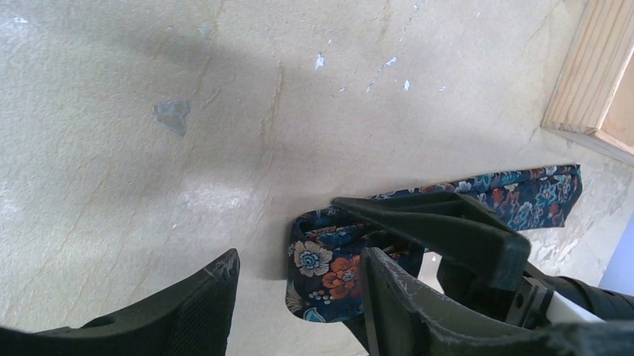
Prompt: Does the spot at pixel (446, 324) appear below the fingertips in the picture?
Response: yes

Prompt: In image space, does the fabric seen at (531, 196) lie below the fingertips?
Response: no

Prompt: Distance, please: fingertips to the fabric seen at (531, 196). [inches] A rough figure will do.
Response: 12 in

